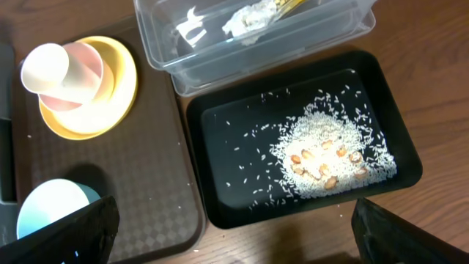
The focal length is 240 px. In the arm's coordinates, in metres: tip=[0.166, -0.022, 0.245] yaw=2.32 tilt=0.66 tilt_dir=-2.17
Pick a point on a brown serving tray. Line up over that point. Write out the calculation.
Brown serving tray: at (130, 163)
Spot straight below the gripper: (262, 193)
Gap right in the picture ≈ -0.208 m
Gap up in the picture ≈ 0.042 m
Picture right, in the arm's axes = (cos(yaw), sin(yaw)) = (cos(2.32), sin(2.32)) = (-0.681, 0.732)
Picture up, in the arm's axes = (-sin(yaw), cos(yaw)) = (-0.732, -0.681)
Move = gap right × picture right + gap up × picture up = -0.208 × (-0.681, 0.732) + 0.042 × (-0.732, -0.681) = (0.111, -0.181) m
Goal = tip + move = (0.166, -0.022) + (0.111, -0.181) = (0.277, -0.203) m
Length of the move = √(0.111² + (-0.181)²) = 0.212 m
Lined up before moving (within 0.02 m)? 0.212 ≥ 0.02, so no
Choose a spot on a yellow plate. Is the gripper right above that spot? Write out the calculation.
Yellow plate: at (78, 125)
Spot straight below the gripper: (262, 193)
Gap right in the picture ≈ -0.305 m
Gap up in the picture ≈ 0.107 m
Picture right, in the arm's axes = (cos(yaw), sin(yaw)) = (cos(2.32), sin(2.32)) = (-0.681, 0.732)
Picture up, in the arm's axes = (-sin(yaw), cos(yaw)) = (-0.732, -0.681)
Move = gap right × picture right + gap up × picture up = -0.305 × (-0.681, 0.732) + 0.107 × (-0.732, -0.681) = (0.129, -0.296) m
Goal = tip + move = (0.166, -0.022) + (0.129, -0.296) = (0.295, -0.318) m
Length of the move = √(0.129² + (-0.296)²) = 0.323 m
Lined up (within 0.02 m)? 0.323 ≥ 0.02, so no
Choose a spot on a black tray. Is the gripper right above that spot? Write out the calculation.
Black tray: at (233, 105)
Spot straight below the gripper: (262, 193)
Gap right in the picture ≈ -0.042 m
Gap up in the picture ≈ 0.132 m
Picture right, in the arm's axes = (cos(yaw), sin(yaw)) = (cos(2.32), sin(2.32)) = (-0.681, 0.732)
Picture up, in the arm's axes = (-sin(yaw), cos(yaw)) = (-0.732, -0.681)
Move = gap right × picture right + gap up × picture up = -0.042 × (-0.681, 0.732) + 0.132 × (-0.732, -0.681) = (-0.068, -0.121) m
Goal = tip + move = (0.166, -0.022) + (-0.068, -0.121) = (0.098, -0.143) m
Length of the move = √((-0.068)² + (-0.121)²) = 0.139 m
Lined up (within 0.02 m)? 0.139 ≥ 0.02, so no
